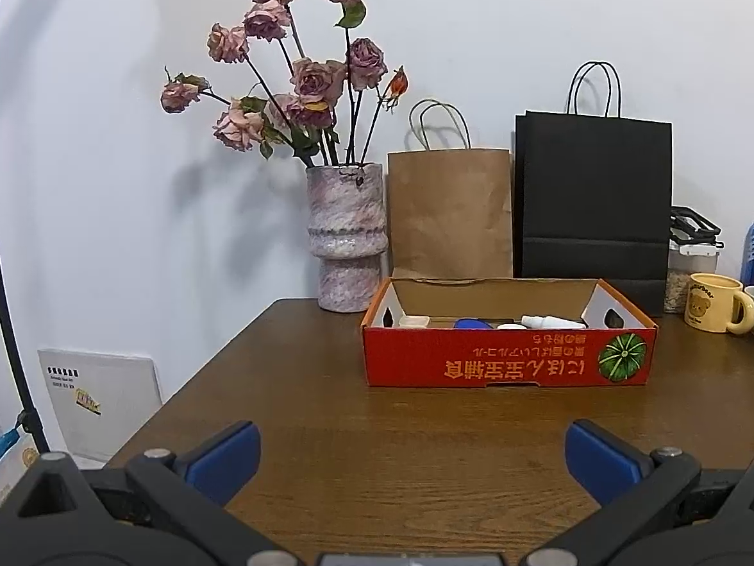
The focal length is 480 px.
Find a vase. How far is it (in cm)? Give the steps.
Location: (347, 197)
Edges: (344, 165), (352, 312)
Apparent size = √((352 − 344)² + (312 − 165)²) = 147 px
Actual size ≈ 23.6 cm
Depth = focal length × actual size ÷ apparent size = 480 × 23.6 ÷ 147 = 77.1 cm
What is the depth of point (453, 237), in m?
0.780
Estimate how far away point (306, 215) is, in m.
0.859
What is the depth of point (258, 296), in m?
0.915
